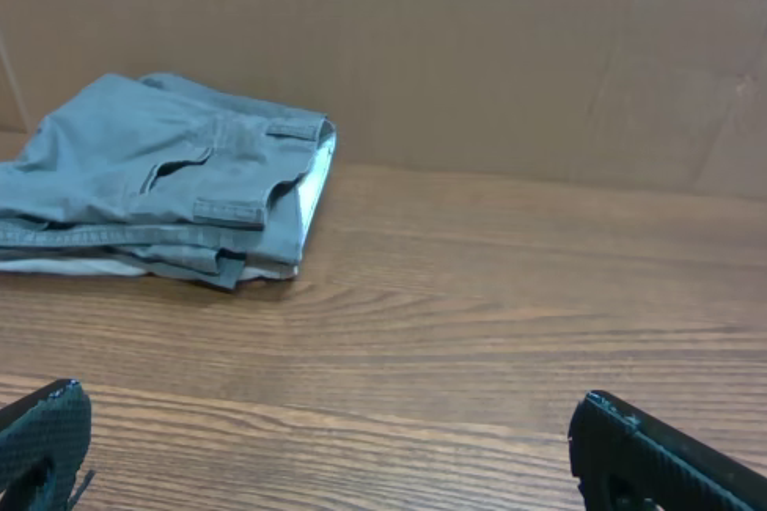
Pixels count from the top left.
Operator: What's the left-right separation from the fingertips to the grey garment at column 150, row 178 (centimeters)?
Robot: left by 13.7 centimeters
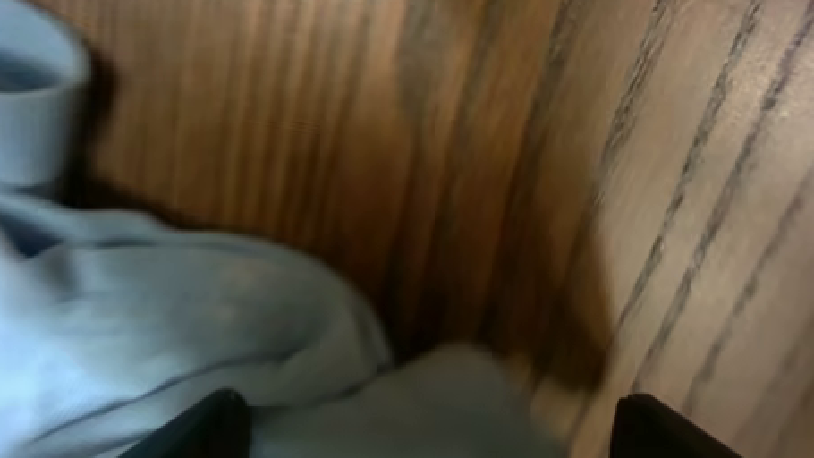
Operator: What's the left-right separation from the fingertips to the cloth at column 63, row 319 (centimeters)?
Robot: left by 5.8 centimeters
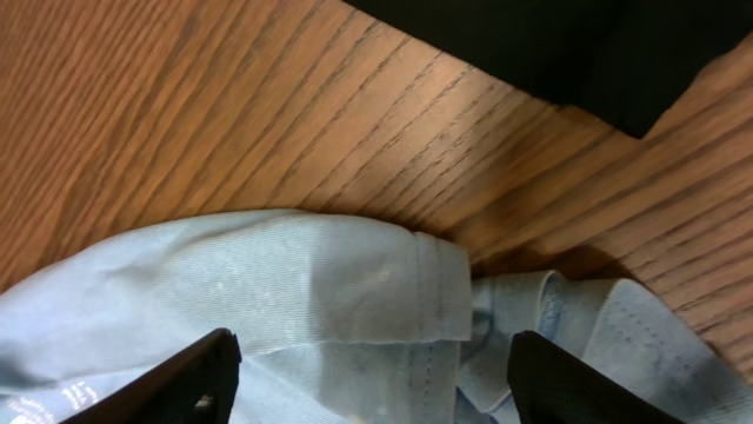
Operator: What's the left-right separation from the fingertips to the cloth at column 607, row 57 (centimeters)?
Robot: right by 6.3 centimeters
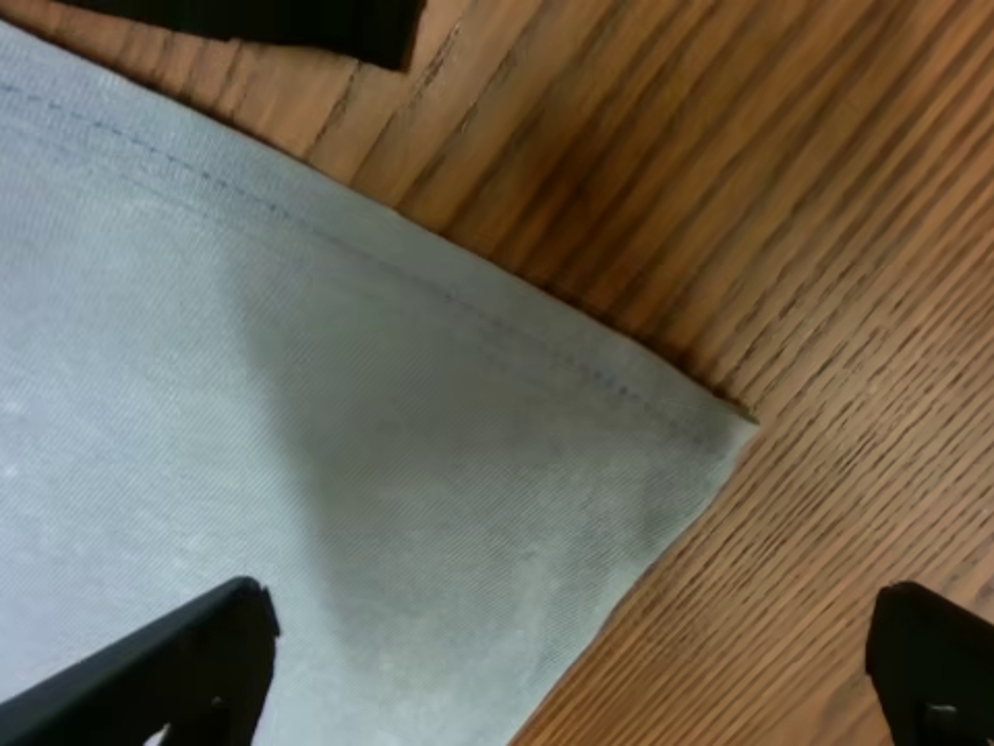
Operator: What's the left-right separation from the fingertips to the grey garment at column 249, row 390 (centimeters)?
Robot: left by 6.2 centimeters
